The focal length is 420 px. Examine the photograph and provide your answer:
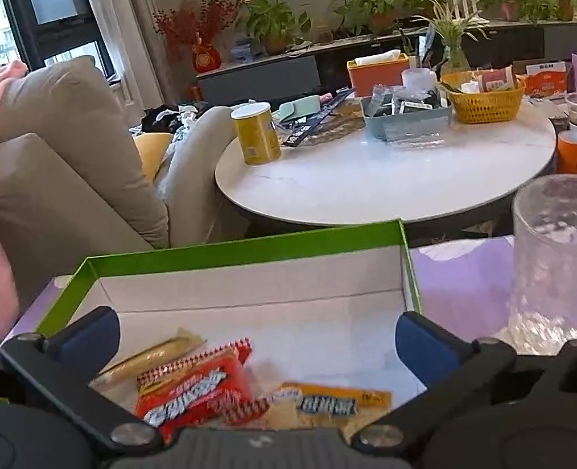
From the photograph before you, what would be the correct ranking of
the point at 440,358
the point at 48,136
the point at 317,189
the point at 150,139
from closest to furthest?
the point at 440,358
the point at 48,136
the point at 317,189
the point at 150,139

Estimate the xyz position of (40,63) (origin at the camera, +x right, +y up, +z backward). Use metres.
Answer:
(-1.104, 0.760, -1.550)

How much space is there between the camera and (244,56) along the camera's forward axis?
7.490 ft

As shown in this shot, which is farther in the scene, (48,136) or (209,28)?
(209,28)

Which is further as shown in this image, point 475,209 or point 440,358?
point 475,209

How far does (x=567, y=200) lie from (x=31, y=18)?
2.09 metres

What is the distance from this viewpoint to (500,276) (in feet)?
1.04

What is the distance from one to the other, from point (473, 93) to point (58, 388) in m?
0.91

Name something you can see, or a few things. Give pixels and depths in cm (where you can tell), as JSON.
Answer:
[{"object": "ribbed glass mug", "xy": [571, 266]}, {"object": "green-rimmed cardboard box", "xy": [242, 251], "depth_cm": 33.4}]

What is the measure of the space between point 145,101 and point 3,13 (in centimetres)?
93.9

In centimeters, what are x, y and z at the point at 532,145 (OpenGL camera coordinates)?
(46.7, 16.0, -69.7)

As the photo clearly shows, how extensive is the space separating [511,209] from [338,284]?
0.42 m

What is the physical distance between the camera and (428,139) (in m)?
0.78

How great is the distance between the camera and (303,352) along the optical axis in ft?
1.01

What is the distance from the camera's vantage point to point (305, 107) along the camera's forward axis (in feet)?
3.31

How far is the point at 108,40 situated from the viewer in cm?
196.5

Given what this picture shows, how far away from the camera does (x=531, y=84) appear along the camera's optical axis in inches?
72.70

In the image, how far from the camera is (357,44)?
6.801 ft
